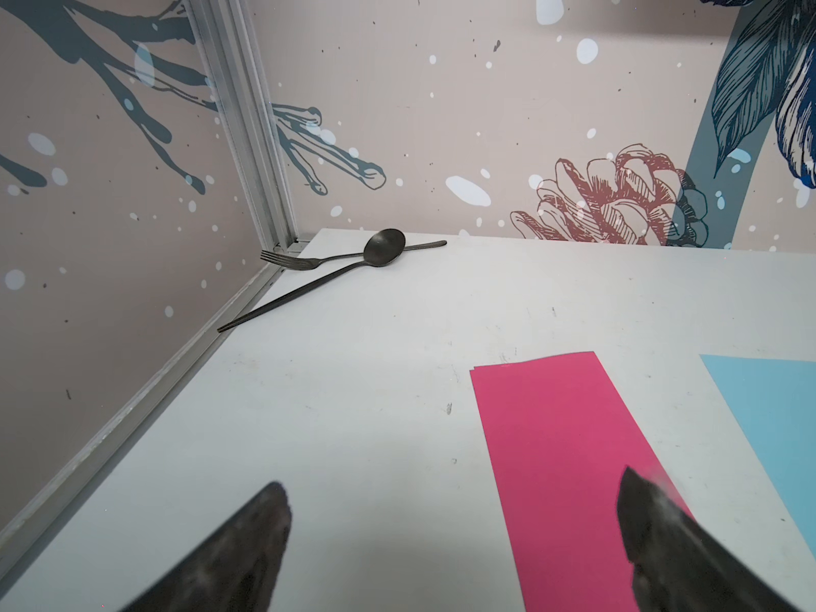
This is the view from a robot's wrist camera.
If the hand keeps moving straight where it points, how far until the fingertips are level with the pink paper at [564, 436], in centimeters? 10
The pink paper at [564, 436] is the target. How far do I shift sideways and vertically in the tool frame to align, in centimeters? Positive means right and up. (+7, -9)
